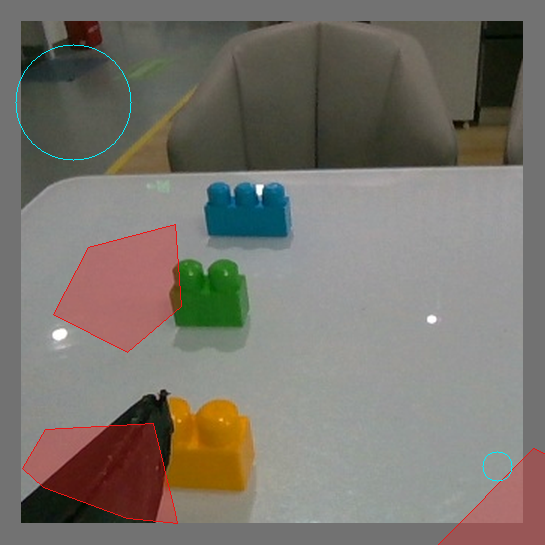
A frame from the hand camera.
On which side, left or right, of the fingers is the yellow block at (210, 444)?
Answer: left
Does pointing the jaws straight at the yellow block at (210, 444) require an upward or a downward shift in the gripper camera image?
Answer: down
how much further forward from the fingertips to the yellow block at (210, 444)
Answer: 19 centimetres
